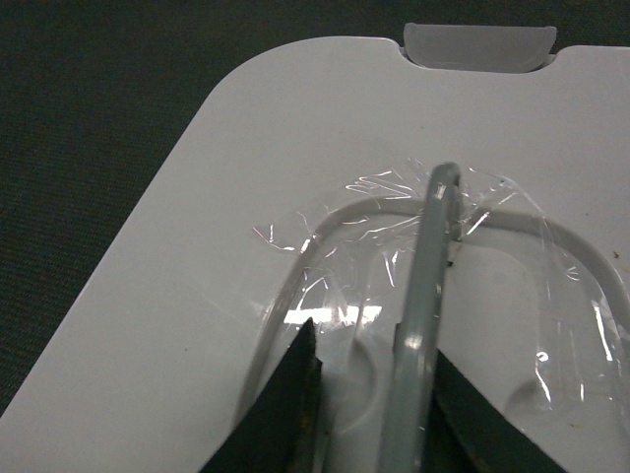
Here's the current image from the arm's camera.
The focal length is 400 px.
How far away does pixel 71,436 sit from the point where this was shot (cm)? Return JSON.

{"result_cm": 10.5}

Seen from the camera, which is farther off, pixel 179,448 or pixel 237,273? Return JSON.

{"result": "pixel 237,273"}

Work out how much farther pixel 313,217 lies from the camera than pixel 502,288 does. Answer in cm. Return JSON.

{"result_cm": 2.2}

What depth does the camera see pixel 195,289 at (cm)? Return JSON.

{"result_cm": 12.3}

